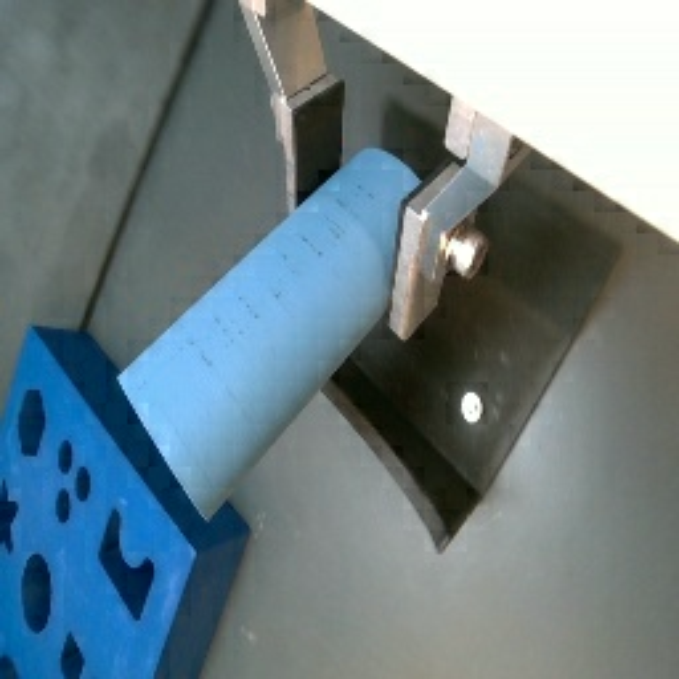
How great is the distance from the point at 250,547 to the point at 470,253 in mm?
225

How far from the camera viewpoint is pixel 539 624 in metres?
0.196

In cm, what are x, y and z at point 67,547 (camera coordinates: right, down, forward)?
(-18.8, 11.0, 29.3)

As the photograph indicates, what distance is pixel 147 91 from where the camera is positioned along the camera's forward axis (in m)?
0.337

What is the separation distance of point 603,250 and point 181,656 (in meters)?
0.290

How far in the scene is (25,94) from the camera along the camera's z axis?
320mm

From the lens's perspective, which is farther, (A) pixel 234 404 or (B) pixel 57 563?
(B) pixel 57 563

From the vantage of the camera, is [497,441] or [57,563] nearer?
[497,441]

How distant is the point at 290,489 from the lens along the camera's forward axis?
267 millimetres

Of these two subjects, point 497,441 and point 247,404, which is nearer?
point 247,404

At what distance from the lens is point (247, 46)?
12.28 inches

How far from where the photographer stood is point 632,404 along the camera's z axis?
0.185m

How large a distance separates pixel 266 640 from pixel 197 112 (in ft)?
0.981

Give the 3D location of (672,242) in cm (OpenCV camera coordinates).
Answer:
(15.1, -3.3, 18.2)

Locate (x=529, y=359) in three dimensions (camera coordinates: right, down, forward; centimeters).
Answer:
(9.5, 0.6, 19.9)

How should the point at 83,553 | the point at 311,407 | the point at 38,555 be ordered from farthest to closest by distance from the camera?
the point at 38,555 > the point at 83,553 > the point at 311,407

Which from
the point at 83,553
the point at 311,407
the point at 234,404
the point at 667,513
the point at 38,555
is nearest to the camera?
the point at 234,404

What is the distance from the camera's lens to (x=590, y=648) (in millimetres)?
186

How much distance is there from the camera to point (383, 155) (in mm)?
151

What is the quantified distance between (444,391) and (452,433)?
1.7 centimetres

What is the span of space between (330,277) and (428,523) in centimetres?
8.0

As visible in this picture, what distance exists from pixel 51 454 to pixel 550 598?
1.106ft

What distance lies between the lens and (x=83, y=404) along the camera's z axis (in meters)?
0.296
